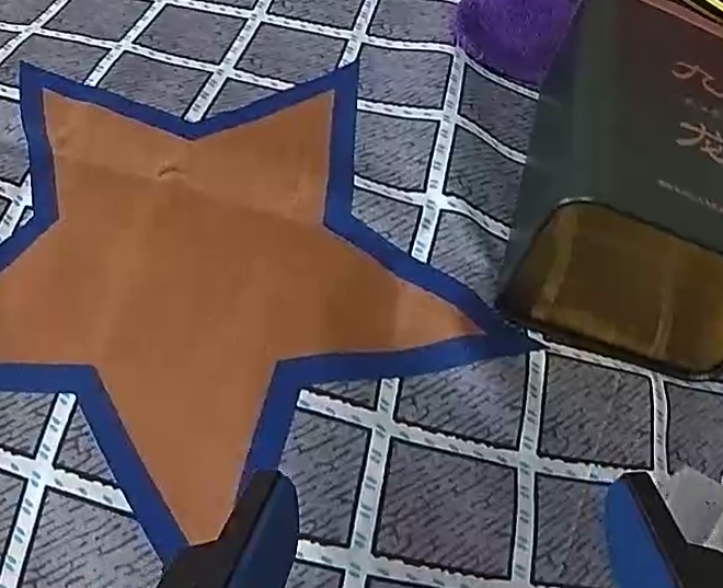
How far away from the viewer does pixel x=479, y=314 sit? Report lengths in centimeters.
20.1 cm
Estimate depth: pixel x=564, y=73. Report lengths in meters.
0.206 m
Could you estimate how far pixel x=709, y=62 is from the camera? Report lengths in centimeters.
19.4 cm
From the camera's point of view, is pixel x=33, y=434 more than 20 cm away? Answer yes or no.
No
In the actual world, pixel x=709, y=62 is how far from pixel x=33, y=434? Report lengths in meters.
0.234 m
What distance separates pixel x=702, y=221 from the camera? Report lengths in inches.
6.1 in
